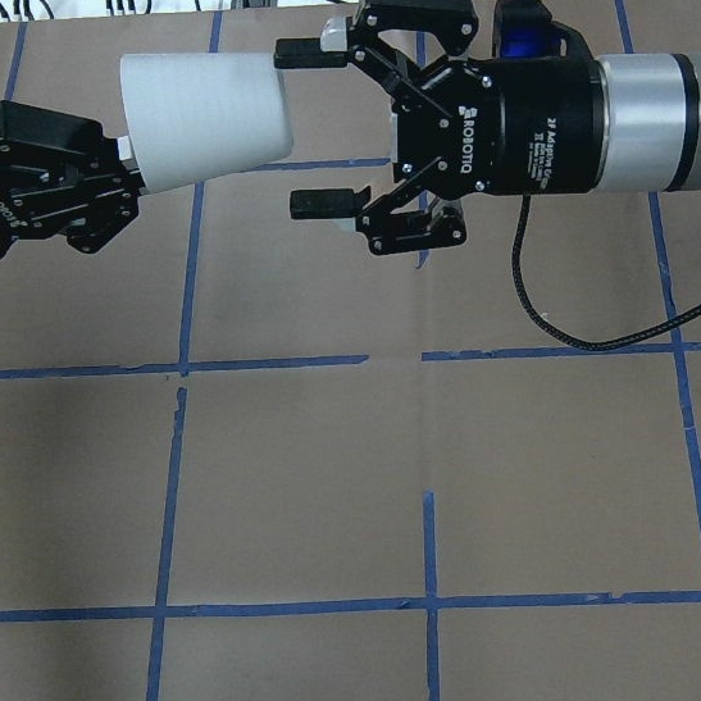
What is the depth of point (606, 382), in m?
0.86
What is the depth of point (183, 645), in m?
0.78
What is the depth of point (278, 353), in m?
0.90
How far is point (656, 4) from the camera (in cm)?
105.0
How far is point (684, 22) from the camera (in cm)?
104.1
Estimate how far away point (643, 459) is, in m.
0.83
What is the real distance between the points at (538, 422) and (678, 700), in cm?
26.7
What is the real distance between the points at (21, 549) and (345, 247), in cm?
43.0
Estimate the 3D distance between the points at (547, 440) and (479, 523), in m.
0.10
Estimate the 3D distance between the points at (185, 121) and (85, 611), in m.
0.50
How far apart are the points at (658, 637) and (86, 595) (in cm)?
50.4
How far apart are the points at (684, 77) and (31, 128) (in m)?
0.36
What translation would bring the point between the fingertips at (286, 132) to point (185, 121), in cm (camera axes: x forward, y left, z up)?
-2.2, 5.1, 0.0
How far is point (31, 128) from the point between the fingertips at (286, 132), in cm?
13.9
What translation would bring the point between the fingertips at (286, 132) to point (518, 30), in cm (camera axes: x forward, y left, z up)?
3.3, -13.4, 7.0
